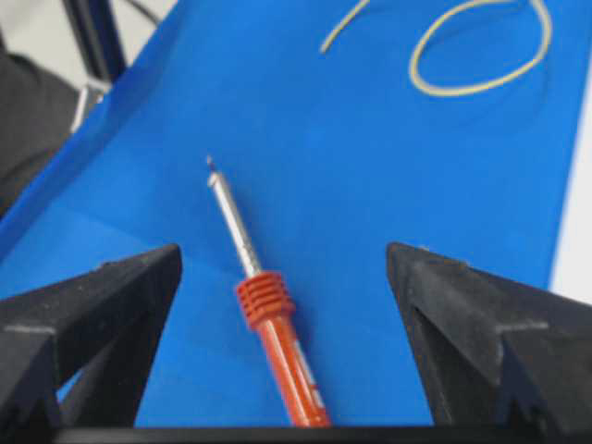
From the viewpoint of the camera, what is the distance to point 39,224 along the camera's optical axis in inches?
13.32

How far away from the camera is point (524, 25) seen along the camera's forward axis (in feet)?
1.413

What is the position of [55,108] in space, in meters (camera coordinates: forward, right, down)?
(0.399, -0.158, -0.081)

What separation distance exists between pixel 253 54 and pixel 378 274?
7.55 inches

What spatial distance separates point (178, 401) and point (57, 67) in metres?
0.259

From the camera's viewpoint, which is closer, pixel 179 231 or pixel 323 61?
pixel 179 231

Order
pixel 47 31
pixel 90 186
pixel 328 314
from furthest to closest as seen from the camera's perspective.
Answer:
pixel 47 31, pixel 90 186, pixel 328 314

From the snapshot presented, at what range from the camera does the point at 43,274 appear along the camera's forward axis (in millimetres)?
322

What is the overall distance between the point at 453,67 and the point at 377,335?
212 mm

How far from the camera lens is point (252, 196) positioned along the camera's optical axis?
355mm

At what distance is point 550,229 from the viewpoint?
344mm

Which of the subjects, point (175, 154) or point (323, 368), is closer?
point (323, 368)

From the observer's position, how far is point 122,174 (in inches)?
14.22

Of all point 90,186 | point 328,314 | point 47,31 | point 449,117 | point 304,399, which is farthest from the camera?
point 47,31

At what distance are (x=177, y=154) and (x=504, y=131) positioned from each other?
209 mm

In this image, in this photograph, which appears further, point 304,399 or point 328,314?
point 328,314

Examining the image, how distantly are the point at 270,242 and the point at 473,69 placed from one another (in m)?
0.196

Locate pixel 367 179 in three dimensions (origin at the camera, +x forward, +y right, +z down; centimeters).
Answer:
(36.4, 4.6, -3.1)

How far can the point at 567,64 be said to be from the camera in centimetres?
42.3

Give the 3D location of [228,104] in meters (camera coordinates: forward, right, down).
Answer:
(0.395, -0.042, -0.083)

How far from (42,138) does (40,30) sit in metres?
0.104

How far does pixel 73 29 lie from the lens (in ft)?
1.169

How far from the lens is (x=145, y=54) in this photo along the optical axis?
411mm
